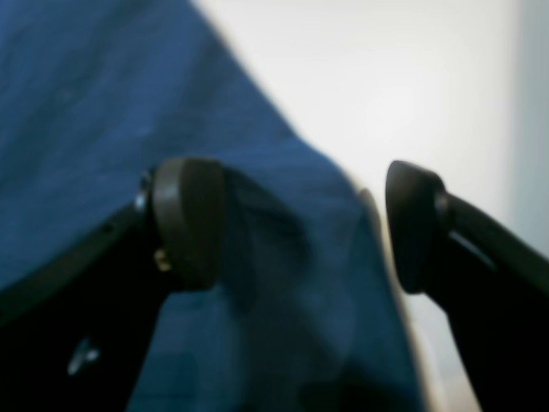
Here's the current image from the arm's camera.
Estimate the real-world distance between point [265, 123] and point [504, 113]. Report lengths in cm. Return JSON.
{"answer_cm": 10.2}
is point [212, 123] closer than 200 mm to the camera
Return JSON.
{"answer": true}
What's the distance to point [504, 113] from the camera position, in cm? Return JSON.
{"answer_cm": 12.5}
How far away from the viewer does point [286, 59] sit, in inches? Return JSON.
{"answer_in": 5.2}
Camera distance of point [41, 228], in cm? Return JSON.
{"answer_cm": 11.3}
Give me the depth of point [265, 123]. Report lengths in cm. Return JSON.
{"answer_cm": 11.9}
